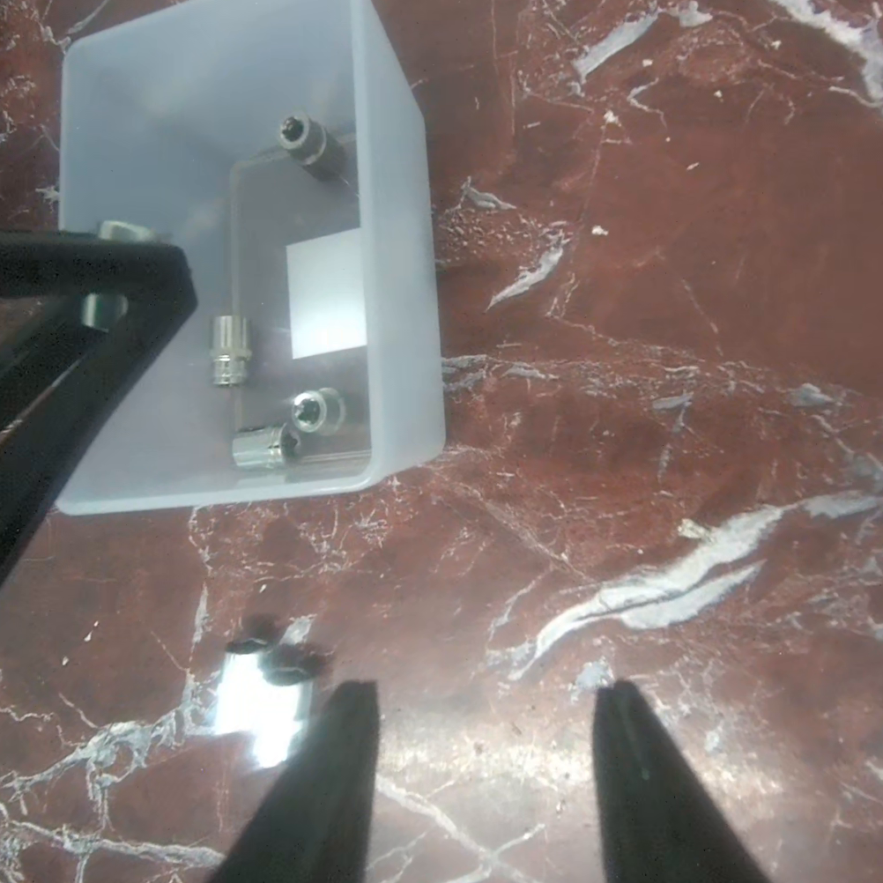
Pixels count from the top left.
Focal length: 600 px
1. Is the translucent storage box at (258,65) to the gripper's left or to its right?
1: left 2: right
1
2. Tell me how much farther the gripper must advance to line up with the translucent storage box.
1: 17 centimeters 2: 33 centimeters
1
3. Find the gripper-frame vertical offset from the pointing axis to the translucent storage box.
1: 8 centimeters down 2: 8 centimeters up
2
